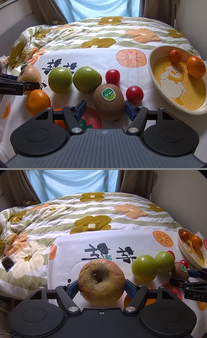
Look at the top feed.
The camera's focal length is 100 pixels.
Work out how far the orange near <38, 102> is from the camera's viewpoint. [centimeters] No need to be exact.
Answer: I'd say 14 centimetres.
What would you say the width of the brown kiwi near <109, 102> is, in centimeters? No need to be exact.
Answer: Close to 5 centimetres.
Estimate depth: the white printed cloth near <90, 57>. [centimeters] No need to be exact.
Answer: Maybe 27 centimetres.
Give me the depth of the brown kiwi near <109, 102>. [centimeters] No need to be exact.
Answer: Maybe 14 centimetres.
